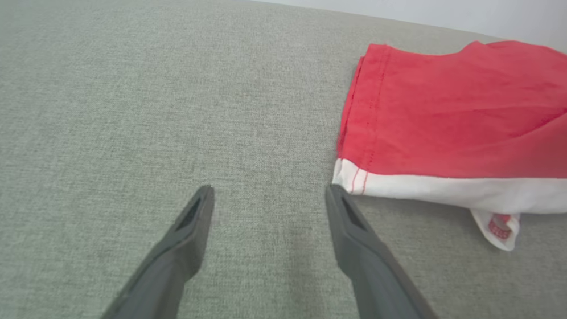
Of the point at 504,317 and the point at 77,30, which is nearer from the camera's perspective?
the point at 504,317

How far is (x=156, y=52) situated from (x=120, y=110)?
74 mm

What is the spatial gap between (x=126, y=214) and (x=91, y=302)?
4.1cm

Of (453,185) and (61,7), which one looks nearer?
(453,185)

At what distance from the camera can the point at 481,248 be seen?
148mm

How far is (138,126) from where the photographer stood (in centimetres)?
16.3

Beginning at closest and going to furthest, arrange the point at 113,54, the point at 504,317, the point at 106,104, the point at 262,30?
the point at 504,317 < the point at 106,104 < the point at 113,54 < the point at 262,30

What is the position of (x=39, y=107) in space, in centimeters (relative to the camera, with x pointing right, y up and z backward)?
(-15.4, 3.4, -16.3)

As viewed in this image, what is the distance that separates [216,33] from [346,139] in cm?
16.8

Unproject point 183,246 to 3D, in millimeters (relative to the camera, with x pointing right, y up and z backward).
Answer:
(-29, -25, -75)

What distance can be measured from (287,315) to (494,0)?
29.52 inches

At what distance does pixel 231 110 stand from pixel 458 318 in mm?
169

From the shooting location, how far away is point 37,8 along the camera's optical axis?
0.899ft

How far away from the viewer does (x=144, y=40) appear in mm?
233

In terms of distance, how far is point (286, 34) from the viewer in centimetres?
27.8

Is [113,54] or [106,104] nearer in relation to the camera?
[106,104]

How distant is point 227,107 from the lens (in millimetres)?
184

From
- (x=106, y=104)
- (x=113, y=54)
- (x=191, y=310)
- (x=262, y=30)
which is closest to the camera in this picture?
(x=191, y=310)

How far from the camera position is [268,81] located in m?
0.21

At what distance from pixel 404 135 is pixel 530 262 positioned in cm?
9.8

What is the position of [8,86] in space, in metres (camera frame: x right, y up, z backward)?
(-0.186, 0.050, -0.172)

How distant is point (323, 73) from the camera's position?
230 millimetres

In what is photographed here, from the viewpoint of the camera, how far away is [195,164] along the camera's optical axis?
0.495 feet
